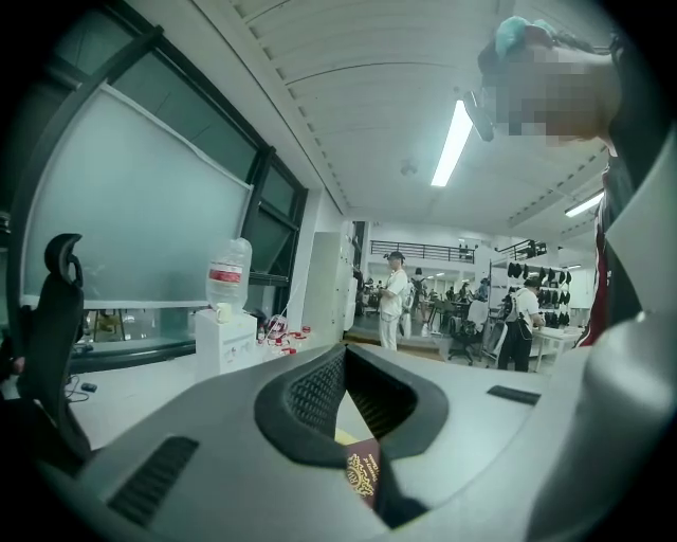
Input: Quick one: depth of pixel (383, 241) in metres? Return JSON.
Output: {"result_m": 5.3}
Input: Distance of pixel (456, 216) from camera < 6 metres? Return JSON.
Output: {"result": true}
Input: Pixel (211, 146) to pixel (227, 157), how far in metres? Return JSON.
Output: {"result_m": 0.2}
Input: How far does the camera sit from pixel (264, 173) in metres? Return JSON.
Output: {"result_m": 1.5}
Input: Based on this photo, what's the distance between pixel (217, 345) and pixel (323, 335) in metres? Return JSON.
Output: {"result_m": 1.5}
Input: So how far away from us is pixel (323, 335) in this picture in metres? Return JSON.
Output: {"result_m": 2.0}
